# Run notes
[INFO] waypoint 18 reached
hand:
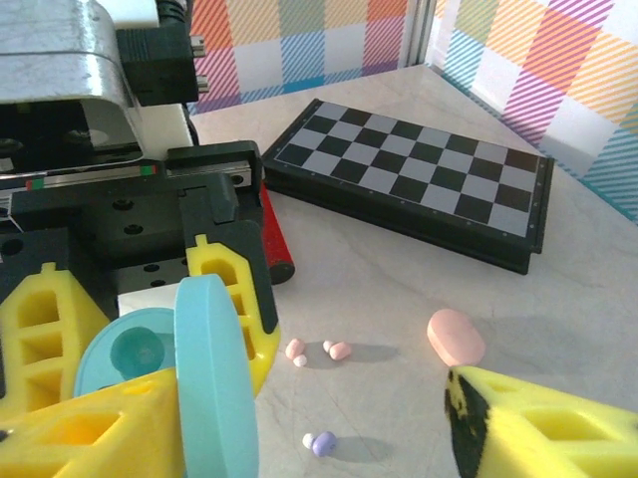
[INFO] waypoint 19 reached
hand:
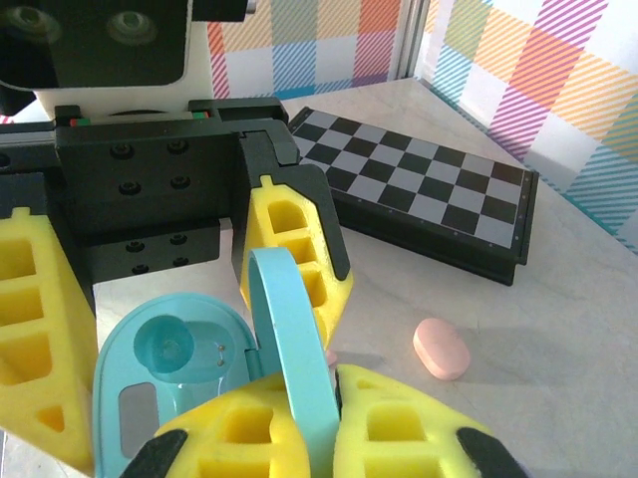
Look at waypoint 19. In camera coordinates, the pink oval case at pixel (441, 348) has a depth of 14.5 in.
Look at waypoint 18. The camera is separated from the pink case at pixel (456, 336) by 14.6 in.
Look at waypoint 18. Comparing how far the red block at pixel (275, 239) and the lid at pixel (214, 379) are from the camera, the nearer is the lid.
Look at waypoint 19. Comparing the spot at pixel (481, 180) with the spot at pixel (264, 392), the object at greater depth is the spot at pixel (481, 180).
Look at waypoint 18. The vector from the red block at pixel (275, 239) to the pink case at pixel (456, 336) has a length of 8.4 in.
